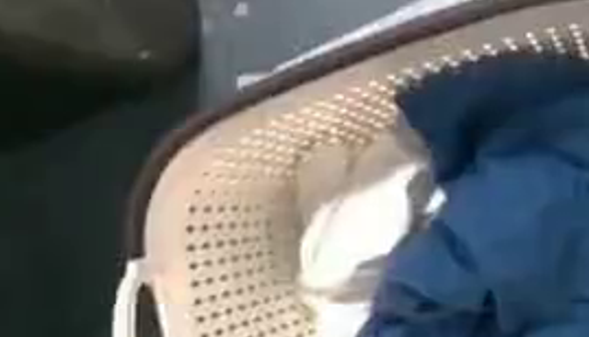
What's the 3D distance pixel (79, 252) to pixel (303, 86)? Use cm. about 31.5cm
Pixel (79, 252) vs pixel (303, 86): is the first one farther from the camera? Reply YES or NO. YES
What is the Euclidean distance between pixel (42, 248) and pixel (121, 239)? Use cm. about 8.2cm
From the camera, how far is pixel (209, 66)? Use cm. about 54.0cm
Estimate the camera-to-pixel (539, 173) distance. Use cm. about 34.2cm
